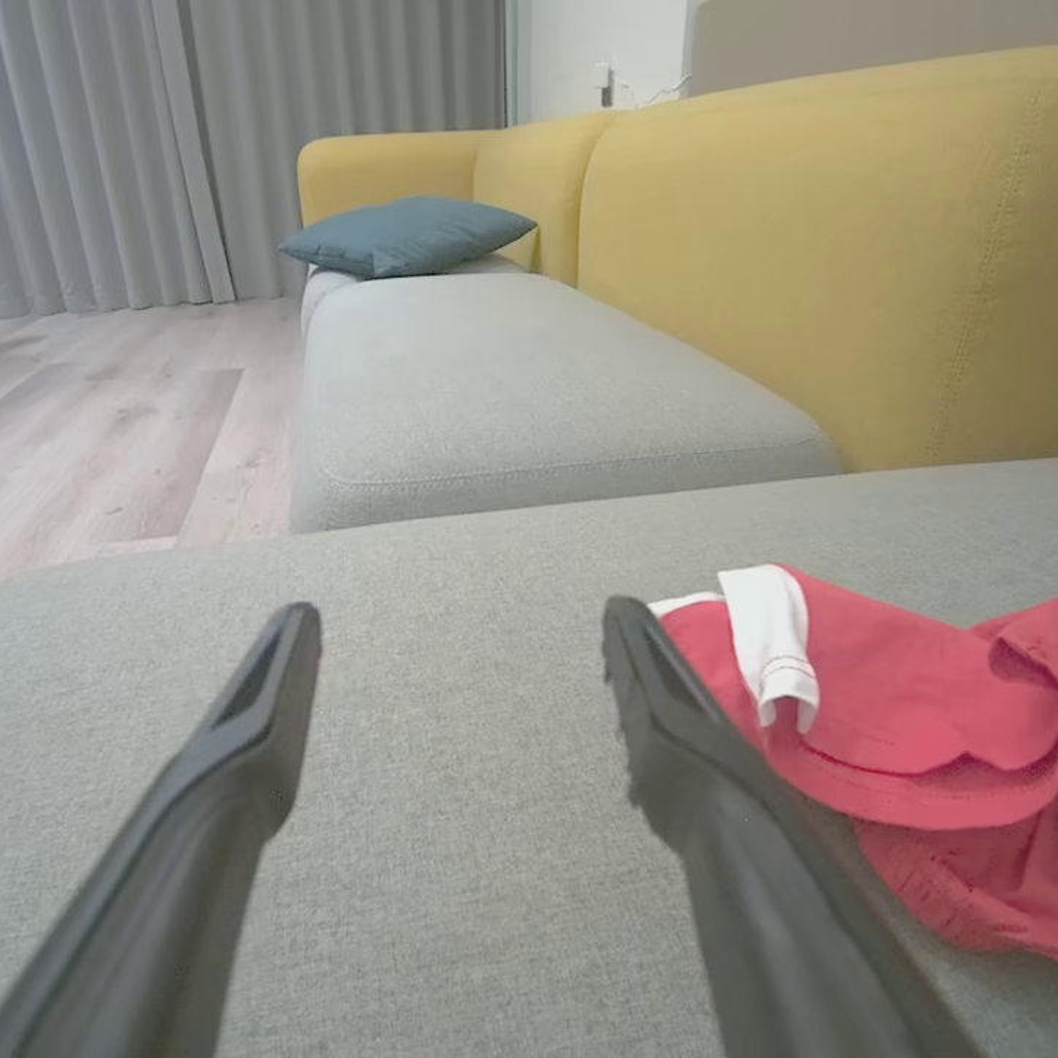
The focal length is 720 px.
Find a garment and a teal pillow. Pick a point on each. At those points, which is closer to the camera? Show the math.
Garment: at (986, 735), depth ≈ 22.5 cm
Teal pillow: at (404, 234), depth ≈ 166.1 cm
Comparison: 22.5 < 166.1
Answer: garment
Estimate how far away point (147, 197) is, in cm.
331.0
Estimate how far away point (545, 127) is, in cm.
187.5
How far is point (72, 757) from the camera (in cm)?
30.9
